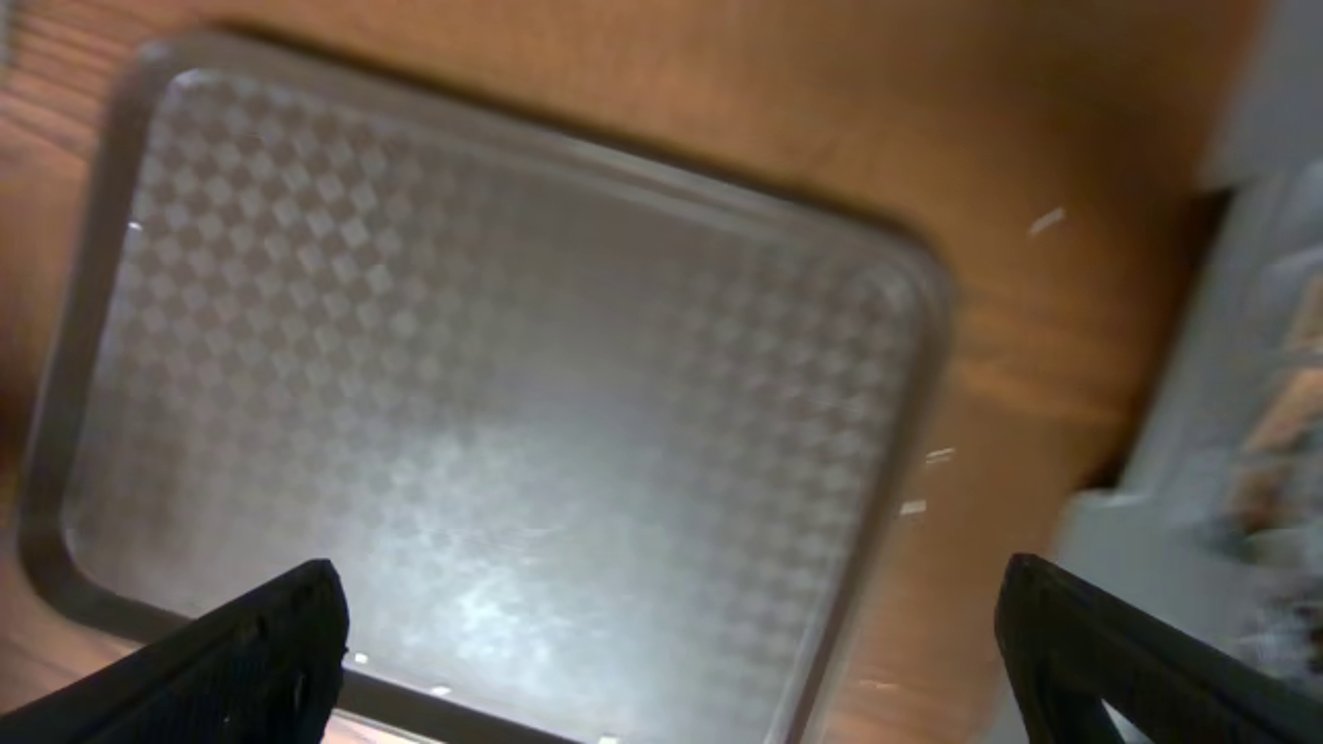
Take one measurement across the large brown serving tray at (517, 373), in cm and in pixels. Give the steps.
Actual span ≈ 42.0 cm
Edges: (69, 303), (872, 547)
Span in the image = √((872 - 69)² + (547 - 303)²) = 839 px
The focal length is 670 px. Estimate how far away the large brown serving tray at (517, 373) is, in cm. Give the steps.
Distance from the camera = focal length × actual span / span in the image = 670 × 42.0 / 839 = 33.5 cm
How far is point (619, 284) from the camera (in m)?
0.323
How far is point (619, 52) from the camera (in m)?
0.317
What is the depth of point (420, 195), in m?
0.324
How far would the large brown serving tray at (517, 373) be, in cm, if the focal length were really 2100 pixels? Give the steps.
Distance from the camera = focal length × actual span / span in the image = 2100 × 42.0 / 839 = 105.1 cm
